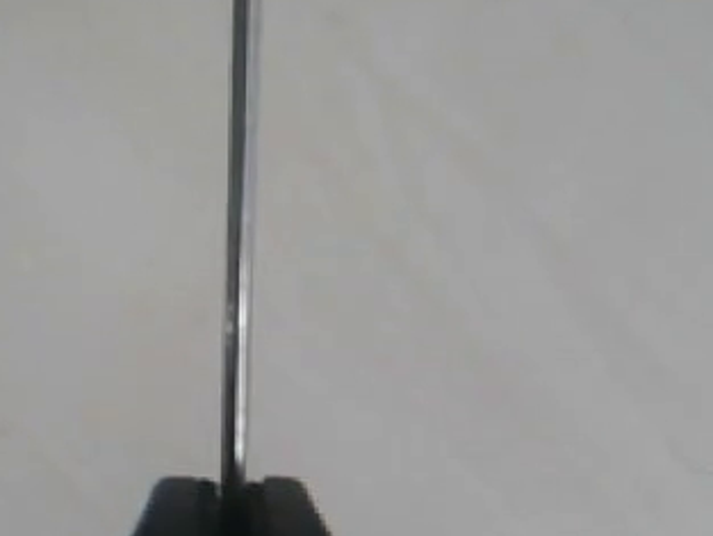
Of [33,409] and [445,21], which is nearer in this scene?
[33,409]

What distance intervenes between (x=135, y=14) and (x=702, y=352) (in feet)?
0.55

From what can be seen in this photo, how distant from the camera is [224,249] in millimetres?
273

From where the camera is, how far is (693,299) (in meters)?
0.30

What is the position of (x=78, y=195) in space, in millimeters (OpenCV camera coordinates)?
(-67, -18, 267)

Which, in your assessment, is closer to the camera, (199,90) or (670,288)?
(199,90)

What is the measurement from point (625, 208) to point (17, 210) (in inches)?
6.03

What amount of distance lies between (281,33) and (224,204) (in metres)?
0.04

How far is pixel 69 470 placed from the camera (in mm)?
266

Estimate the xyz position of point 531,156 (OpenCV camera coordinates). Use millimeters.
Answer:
(44, -28, 292)

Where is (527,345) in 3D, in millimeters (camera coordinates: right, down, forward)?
(43, 19, 291)

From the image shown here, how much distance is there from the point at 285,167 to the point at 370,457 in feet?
0.24

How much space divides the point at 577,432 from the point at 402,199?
7.4 cm

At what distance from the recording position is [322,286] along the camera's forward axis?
0.28 meters

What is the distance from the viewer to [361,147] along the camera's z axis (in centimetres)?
28.2

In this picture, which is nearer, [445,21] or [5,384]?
[5,384]

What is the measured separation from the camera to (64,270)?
0.27 metres

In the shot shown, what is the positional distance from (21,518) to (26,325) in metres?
0.05

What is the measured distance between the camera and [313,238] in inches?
11.00

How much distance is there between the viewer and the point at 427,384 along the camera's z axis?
28.5 centimetres

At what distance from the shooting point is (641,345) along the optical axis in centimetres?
29.7
